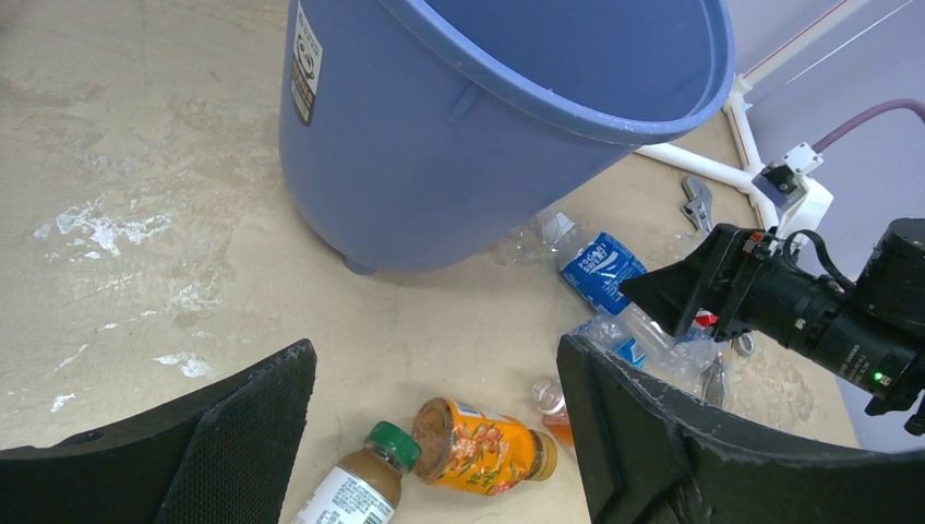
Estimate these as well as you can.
[request] Say whether the orange bottle @ x=485, y=448 is less than 300 mm from the pincer tips. (Y/N)
[reply] Y
[request] Check: the green-capped bottle @ x=353, y=492 lies to the left of the end effector? (Y/N)
[reply] Y
[request] How far does the camera sit from the green-capped bottle @ x=353, y=492?
[reply] approximately 302 mm
